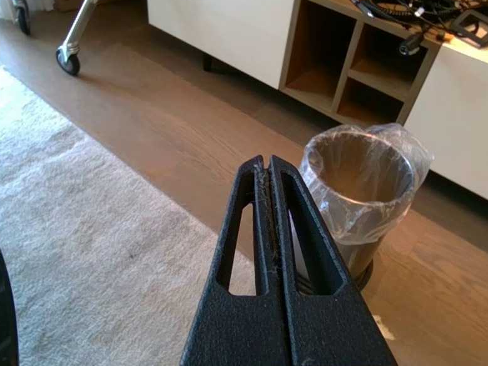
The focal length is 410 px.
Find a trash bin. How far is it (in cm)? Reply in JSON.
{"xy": [365, 164], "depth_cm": 83.2}
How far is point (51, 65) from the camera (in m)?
1.46
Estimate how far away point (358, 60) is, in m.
1.06
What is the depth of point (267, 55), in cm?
122.8
